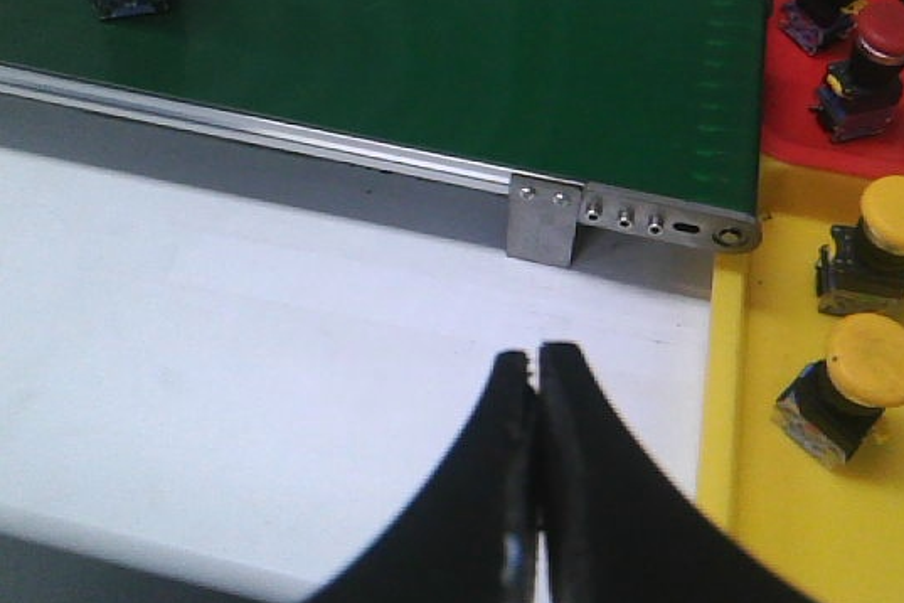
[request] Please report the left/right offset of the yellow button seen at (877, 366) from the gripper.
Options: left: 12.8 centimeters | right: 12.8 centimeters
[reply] right: 12.8 centimeters
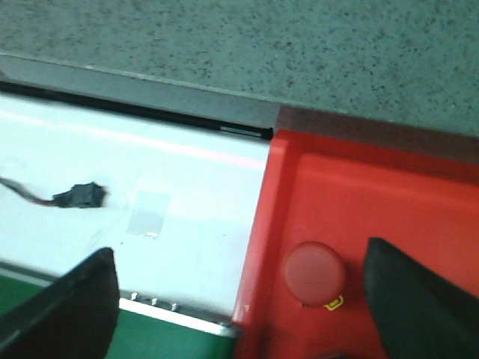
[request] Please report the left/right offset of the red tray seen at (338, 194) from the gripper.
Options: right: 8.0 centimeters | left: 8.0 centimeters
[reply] right: 8.0 centimeters
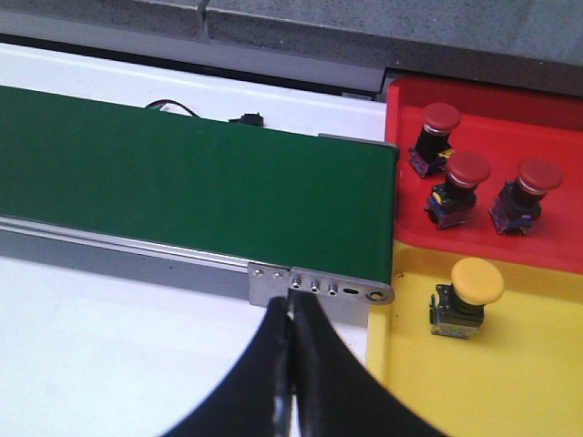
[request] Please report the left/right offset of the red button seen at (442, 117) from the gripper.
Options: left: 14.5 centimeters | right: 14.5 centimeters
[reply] right: 14.5 centimeters
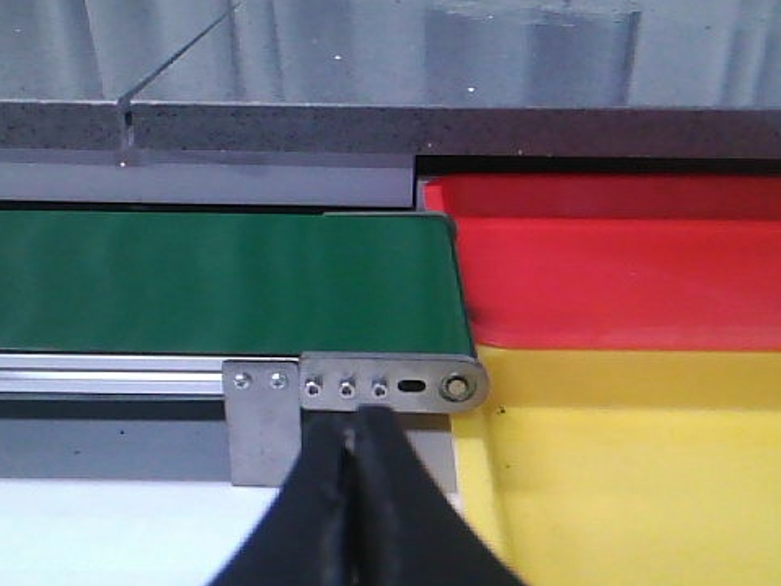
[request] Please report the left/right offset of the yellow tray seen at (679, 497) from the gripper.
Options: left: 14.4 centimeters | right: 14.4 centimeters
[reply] right: 14.4 centimeters
